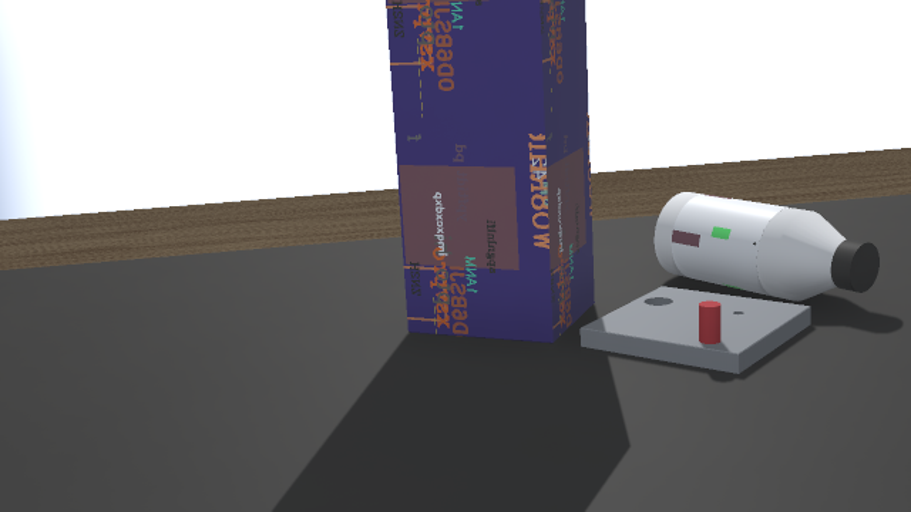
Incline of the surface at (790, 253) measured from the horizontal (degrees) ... 75
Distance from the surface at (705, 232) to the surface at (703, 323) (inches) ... 5.4
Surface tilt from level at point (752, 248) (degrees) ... 74
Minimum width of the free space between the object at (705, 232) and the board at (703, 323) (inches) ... 0.8
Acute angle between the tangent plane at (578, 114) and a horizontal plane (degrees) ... 90
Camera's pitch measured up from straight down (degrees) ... 76
